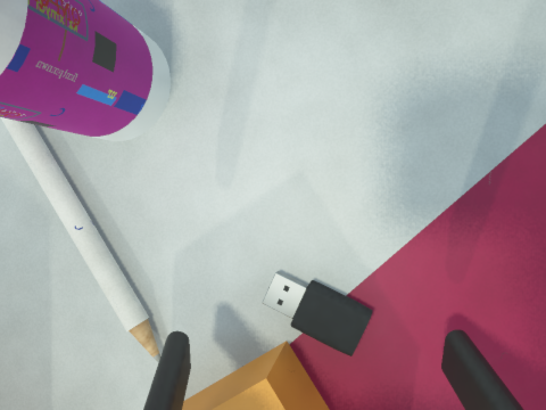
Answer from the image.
**which is nearer, the USB stick at column 319, row 311 or the bottle at column 33, row 63**
the bottle

**If I'm looking through this camera, how far away is the pen at column 83, row 234?**
170 mm

**Is the gap between the camera and pixel column 340, row 185 smaller than 80 mm? Answer yes or no.**
no

**Can you tell how far pixel column 324, row 399 is from the camera?**
163 mm

**Is it more than 400 mm from the camera to pixel column 530, row 137? Answer yes or no.**
no

**How far off is pixel column 313, row 39 from whoever took this picture?**
161 mm

**What distance separates pixel column 436, row 245 from the camera?**
155 mm

**What is the distance between the camera and pixel column 281, row 25?**
163 mm

